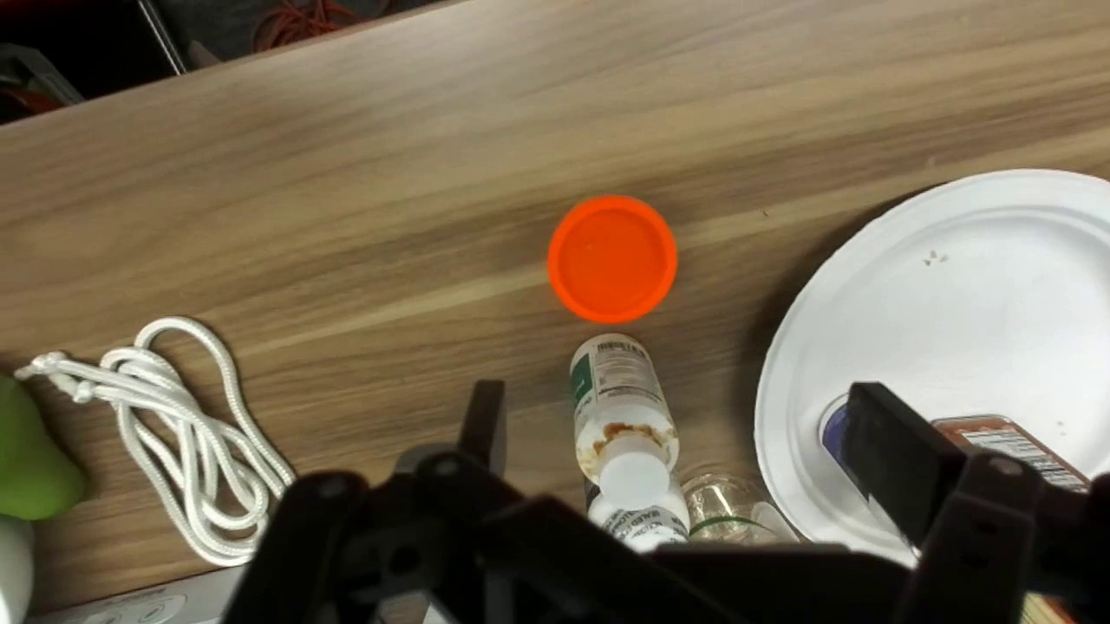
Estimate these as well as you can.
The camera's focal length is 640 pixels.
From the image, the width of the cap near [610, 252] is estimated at 50mm.
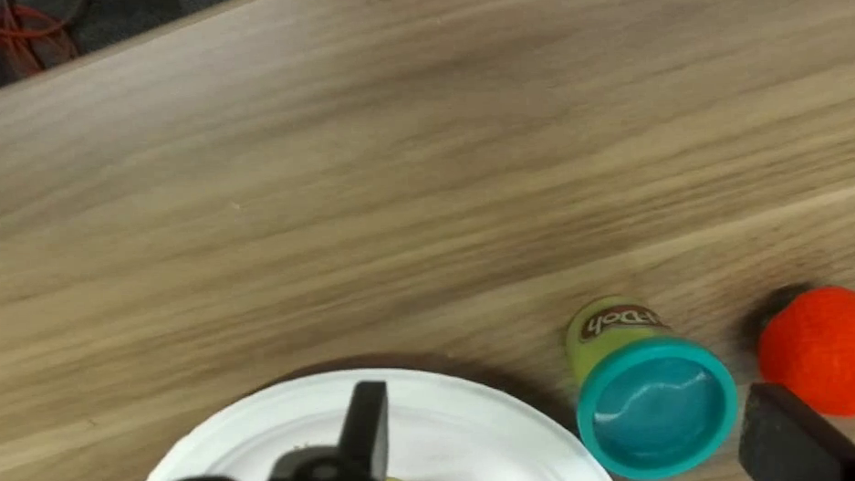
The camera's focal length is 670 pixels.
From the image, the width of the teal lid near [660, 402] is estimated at 50mm.
